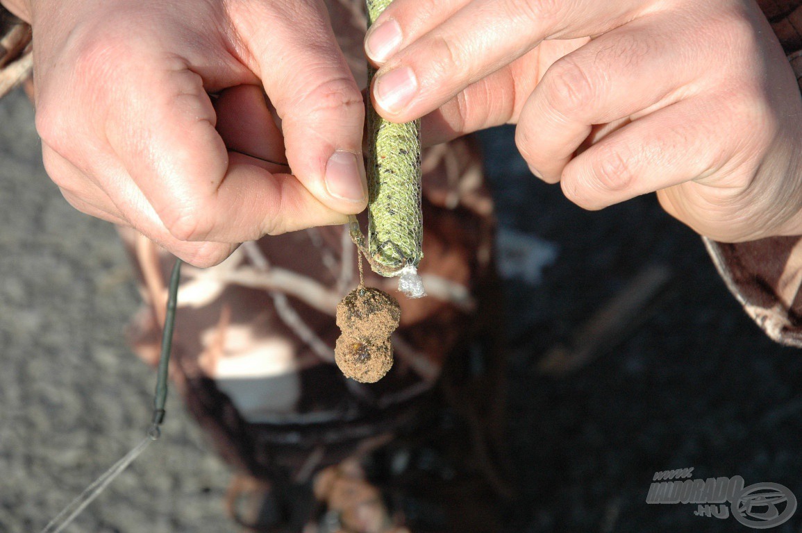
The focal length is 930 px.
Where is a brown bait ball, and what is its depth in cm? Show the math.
Location: (368, 314)
Edge pixels: (337, 311), (400, 314)
Size in the image = √((400 - 337)² + (314 - 311)²) = 63 px
Physical size ≈ 2.0 cm
Depth = focal length · physical size / size in the image = 930 · 2.0 / 63 = 29.5 cm
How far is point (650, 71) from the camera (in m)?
0.286
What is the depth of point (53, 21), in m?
0.293
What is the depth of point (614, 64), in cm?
28.7
